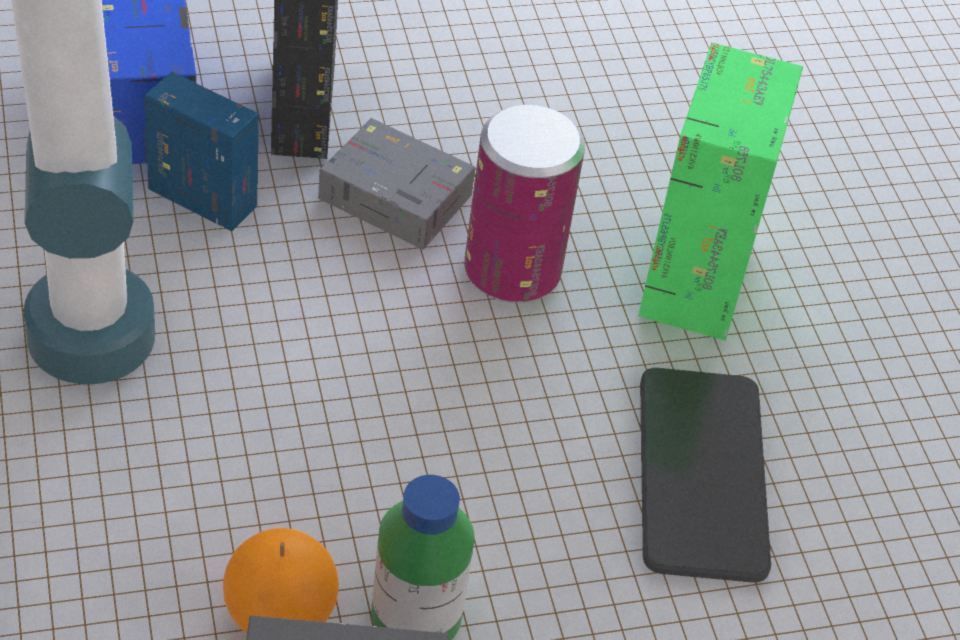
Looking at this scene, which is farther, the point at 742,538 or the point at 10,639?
the point at 742,538

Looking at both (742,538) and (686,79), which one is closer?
(742,538)

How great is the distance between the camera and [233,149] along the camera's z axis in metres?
1.229

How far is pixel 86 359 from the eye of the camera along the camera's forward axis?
1161 mm

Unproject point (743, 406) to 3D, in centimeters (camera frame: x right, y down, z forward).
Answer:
(16.7, 5.5, 121.2)

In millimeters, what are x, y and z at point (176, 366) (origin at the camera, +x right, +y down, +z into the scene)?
(-191, 29, 1199)

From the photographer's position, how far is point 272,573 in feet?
3.389

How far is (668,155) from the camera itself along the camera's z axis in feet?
4.520

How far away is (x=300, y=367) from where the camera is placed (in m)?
1.209

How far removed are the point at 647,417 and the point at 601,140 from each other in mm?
265

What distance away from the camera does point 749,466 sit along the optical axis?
1.179 metres

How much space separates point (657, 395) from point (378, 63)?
0.365 meters

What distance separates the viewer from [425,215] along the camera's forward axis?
50.04 inches

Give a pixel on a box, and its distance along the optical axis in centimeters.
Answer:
[202, 150], 124.4 centimeters

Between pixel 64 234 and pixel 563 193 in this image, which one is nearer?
pixel 64 234

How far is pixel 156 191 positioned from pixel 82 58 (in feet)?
0.951

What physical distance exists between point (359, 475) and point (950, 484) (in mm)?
370

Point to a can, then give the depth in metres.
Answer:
(523, 202), 1.192 metres

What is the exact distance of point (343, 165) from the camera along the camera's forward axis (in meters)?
1.296
